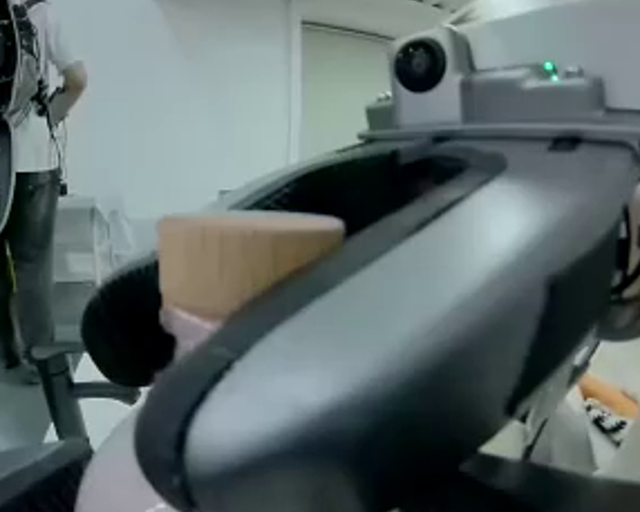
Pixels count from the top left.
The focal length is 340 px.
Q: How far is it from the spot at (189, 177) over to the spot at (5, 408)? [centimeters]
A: Approximately 228.3cm.
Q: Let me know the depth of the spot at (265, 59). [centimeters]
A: Approximately 277.5cm.
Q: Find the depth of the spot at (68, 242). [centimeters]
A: Approximately 171.6cm.
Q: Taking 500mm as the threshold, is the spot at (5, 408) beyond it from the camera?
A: Yes.
